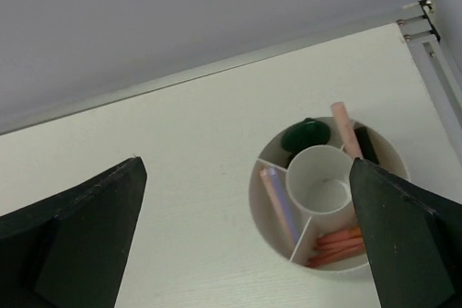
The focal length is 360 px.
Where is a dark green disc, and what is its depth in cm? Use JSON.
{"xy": [308, 135], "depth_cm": 37.3}
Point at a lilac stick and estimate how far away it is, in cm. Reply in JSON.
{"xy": [282, 203], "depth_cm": 35.6}
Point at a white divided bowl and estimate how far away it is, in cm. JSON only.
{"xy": [256, 192], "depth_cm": 35.8}
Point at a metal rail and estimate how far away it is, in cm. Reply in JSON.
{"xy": [451, 94], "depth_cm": 45.1}
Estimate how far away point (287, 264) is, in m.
0.396
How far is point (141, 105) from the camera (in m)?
0.570
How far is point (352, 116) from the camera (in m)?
0.456
